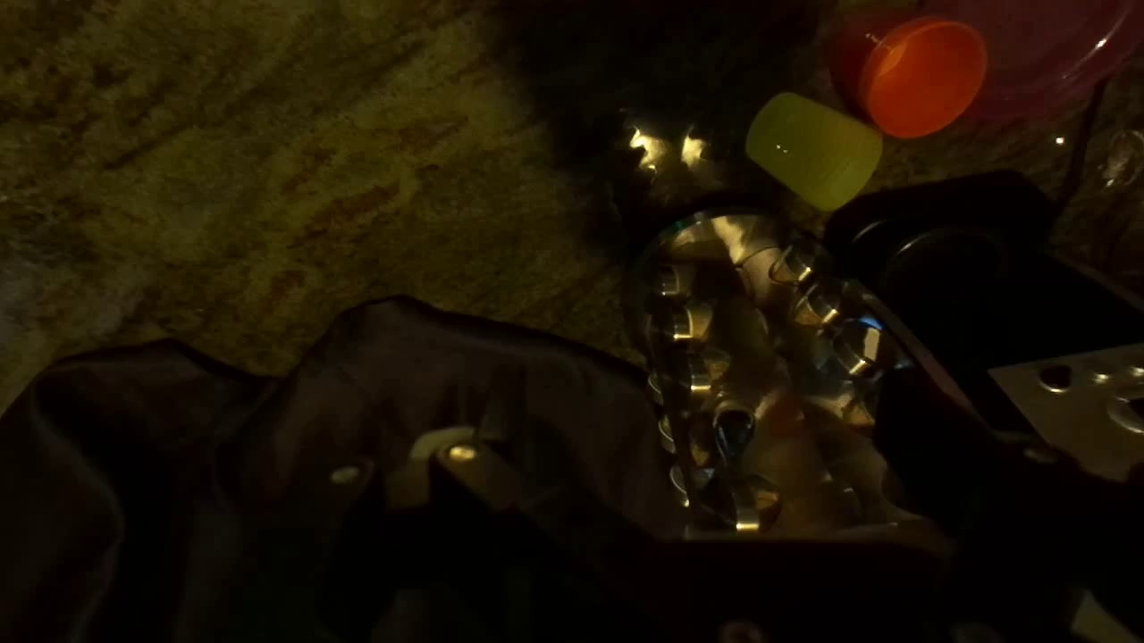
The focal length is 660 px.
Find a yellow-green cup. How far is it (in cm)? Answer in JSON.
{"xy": [813, 150], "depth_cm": 51.7}
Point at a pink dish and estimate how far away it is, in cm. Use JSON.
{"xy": [1055, 62], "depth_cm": 52.6}
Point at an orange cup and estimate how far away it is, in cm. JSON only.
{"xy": [926, 79], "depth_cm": 44.8}
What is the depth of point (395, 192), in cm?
56.3
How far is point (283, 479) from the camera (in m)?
0.707
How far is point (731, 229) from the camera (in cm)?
57.6
